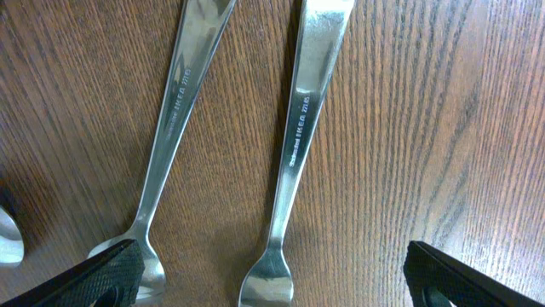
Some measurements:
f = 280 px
**Question:** Tell me the distance from the viewpoint to point 387,259.
**Answer:** 0.149 m

**Question:** Estimate depth: point 516,91.
**Answer:** 0.115 m

**Question:** how far away is point 387,259 from point 415,224
**Answer:** 0.025 m

**Question:** please estimate depth for point 313,61
**Answer:** 0.105 m

**Question:** Of point 490,15 and point 415,224, which is a longer way from the camera?
**Answer:** Point 415,224

